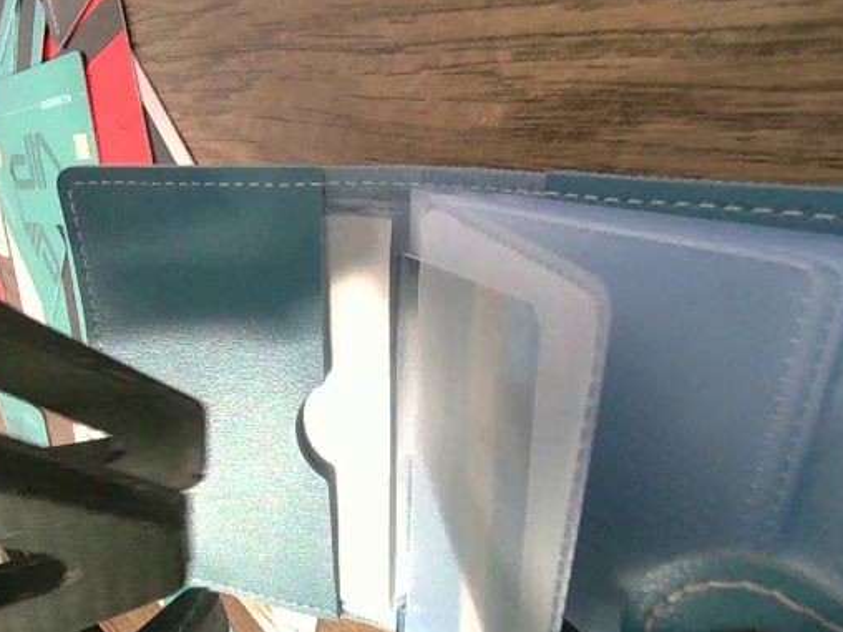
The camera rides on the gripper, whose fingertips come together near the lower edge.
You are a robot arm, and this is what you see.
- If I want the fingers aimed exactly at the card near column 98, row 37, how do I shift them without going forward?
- Left: 7.6 cm, up: 8.6 cm
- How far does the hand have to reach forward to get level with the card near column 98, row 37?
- 14.0 cm
